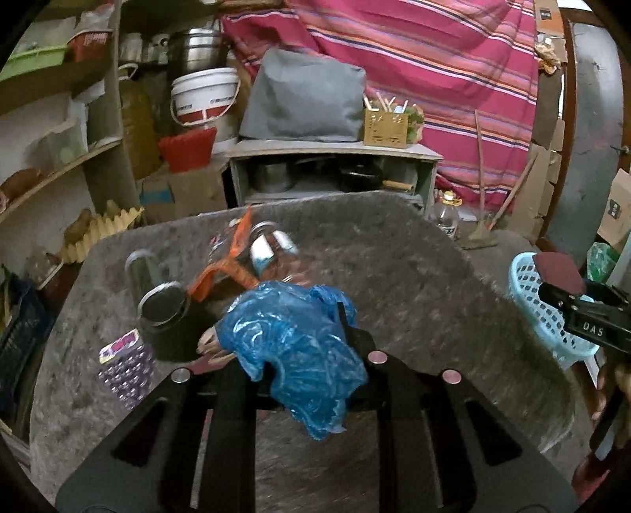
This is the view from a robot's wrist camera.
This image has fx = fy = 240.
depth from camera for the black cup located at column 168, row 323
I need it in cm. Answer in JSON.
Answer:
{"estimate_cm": 18.2}
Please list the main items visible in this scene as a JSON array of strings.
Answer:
["plastic bag", "dark cup", "blister pack", "orange-handled tool", "stone-like table", "striped cloth", "grey fabric cover", "white bucket", "red container", "plastic basket", "egg tray", "shelves", "cardboard boxes", "metal door", "black gripper"]
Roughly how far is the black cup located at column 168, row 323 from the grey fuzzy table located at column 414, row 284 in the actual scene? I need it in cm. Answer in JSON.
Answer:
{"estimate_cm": 29.2}
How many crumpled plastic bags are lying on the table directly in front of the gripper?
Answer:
One bag.
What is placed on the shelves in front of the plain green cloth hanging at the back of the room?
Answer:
The cloth hanging at the back is not plain green but pink with stripes, and a grey covered object and a small box of utensils are among the items in front of it.
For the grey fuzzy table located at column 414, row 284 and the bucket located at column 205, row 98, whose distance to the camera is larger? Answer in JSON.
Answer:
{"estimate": "bucket"}
